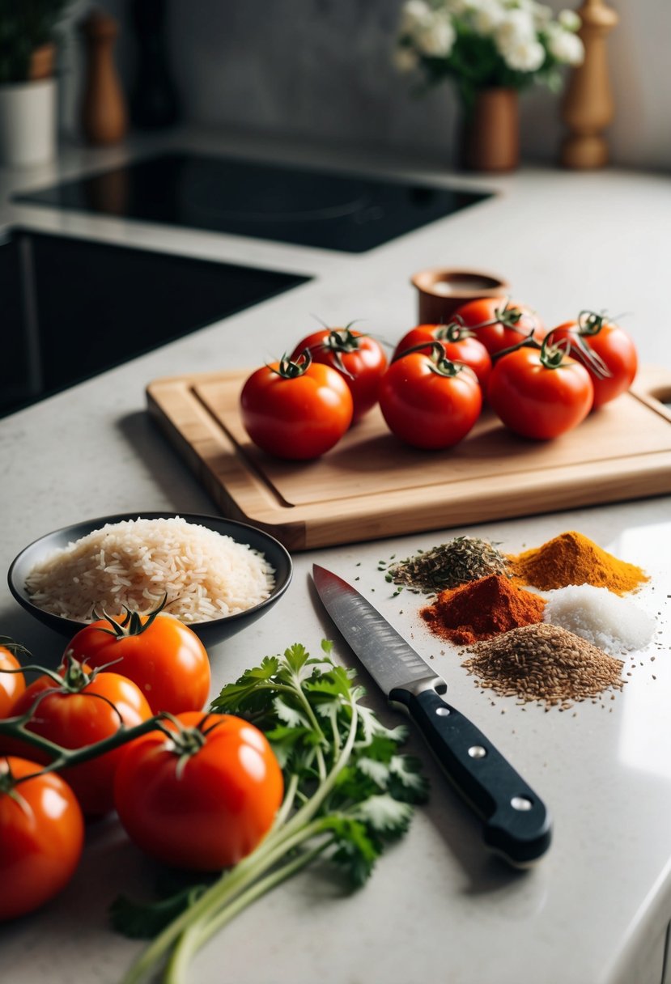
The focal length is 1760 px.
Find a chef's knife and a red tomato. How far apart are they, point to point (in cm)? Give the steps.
Chef's knife: pixel (439, 727), depth ≈ 87.9 cm
Red tomato: pixel (199, 791), depth ≈ 79.2 cm
Offset in the image plane ≈ 11.5 cm
Depth offset = 87.9 - 79.2 = 8.7 cm
Straight-line distance = √(offset in the image plane² + depth offset²) = √(11.5² + 8.7²) = 14.4 cm
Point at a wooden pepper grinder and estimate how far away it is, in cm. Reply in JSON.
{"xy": [101, 82], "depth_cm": 215.9}
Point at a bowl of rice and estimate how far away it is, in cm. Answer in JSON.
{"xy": [154, 572], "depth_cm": 96.3}
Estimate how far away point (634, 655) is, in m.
0.979
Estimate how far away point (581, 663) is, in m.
0.959
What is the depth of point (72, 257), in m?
1.725
